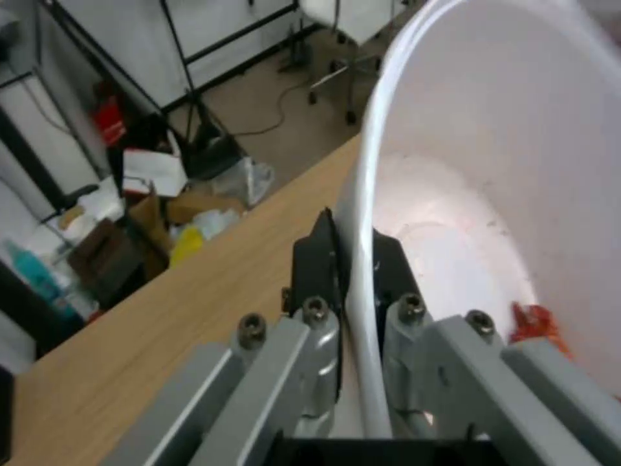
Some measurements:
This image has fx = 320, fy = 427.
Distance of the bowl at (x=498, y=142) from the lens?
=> 22 centimeters
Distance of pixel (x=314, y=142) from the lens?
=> 217 centimeters
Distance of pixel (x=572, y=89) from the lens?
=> 19 centimeters
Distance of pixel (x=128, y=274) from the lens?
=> 86 centimeters
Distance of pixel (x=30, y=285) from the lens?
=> 76 centimeters
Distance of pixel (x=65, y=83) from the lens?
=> 163 centimeters
